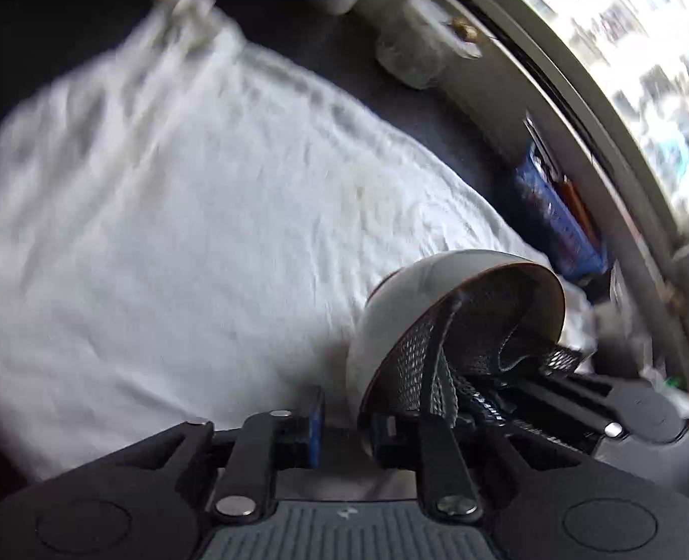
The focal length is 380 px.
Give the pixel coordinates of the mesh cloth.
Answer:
(420, 362)

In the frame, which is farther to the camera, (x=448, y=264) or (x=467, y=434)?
(x=448, y=264)

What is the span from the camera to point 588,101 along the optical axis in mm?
410

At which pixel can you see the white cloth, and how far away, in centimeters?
(148, 221), 16.0 centimeters

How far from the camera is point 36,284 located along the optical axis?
0.117 m

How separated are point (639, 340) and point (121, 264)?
576 mm

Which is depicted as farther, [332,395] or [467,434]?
[332,395]

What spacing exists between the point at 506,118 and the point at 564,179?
10.6cm

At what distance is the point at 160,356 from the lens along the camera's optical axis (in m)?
0.140

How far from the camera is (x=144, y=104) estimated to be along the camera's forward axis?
0.564 feet

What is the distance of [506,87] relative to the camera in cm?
39.5

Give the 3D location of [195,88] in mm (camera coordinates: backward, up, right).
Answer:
(-201, 121, -93)

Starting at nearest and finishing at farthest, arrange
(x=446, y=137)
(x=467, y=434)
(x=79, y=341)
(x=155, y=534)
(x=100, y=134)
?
(x=155, y=534), (x=467, y=434), (x=79, y=341), (x=100, y=134), (x=446, y=137)

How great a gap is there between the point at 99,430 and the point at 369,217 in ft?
0.653

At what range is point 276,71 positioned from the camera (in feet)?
0.836

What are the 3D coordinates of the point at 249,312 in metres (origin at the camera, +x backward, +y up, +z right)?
(-0.172, -0.015, -0.045)

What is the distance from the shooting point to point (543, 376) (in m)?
0.162

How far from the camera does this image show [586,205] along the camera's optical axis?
0.417 metres

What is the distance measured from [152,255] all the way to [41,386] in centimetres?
7.7
